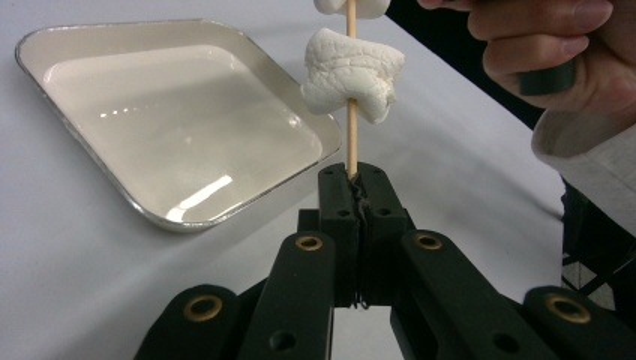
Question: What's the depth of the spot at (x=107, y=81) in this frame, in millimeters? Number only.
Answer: 197

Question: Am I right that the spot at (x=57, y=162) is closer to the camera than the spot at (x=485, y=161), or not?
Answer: Yes.

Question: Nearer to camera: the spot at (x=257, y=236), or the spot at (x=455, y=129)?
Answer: spot at (x=257, y=236)

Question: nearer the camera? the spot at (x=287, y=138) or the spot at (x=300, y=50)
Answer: spot at (x=287, y=138)

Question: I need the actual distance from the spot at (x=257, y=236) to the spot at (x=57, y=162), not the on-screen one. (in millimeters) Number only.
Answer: 103

